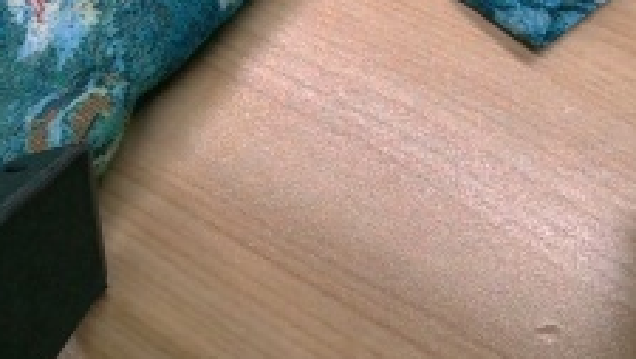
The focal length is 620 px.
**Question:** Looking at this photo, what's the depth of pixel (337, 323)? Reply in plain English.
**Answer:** The z-distance from the camera to pixel (337, 323) is 10 cm.

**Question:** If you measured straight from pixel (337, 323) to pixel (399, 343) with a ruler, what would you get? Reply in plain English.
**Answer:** Measured in 3D, the distance from pixel (337, 323) to pixel (399, 343) is 1 cm.

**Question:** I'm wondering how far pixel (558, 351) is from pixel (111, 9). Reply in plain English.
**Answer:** Going straight from pixel (111, 9) to pixel (558, 351) covers 9 cm.

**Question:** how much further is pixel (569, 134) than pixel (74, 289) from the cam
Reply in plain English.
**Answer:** Behind pixel (74, 289), at a greater camera distance, sits pixel (569, 134), by 3 cm.

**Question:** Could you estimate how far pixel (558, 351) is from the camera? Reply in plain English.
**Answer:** Pixel (558, 351) appears at a camera distance of 9 cm.

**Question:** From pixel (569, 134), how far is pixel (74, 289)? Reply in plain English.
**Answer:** The vector from pixel (569, 134) to pixel (74, 289) has a length of 8 cm.

